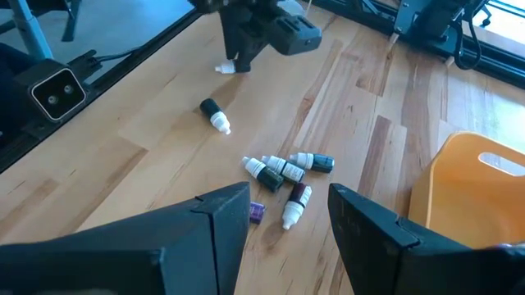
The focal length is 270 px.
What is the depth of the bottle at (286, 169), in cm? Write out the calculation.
Physical span: about 4.8 cm
Edges: (262, 157), (302, 178)
Span in the image = sqrt((302 - 262)^2 + (178 - 157)^2) = 45 px
Depth = focal length * physical span / span in the image = 270 * 4.8 / 45 = 28.8 cm
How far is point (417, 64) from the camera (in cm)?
45.9
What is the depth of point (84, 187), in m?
0.252
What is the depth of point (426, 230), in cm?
6.7
